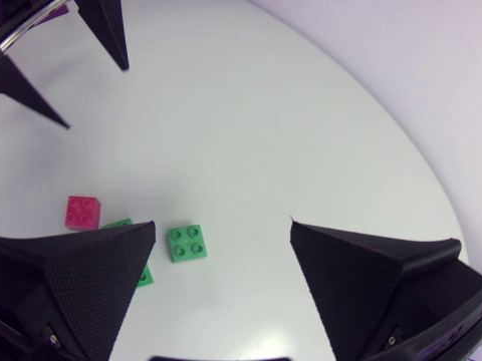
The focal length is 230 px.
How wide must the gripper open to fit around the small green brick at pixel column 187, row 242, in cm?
about 3.2 cm
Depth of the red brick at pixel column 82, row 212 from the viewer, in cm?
about 18.3 cm
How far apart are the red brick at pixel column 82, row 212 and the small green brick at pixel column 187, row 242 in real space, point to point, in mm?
about 104 mm
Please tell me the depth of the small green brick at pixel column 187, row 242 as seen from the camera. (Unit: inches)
about 7.7 in
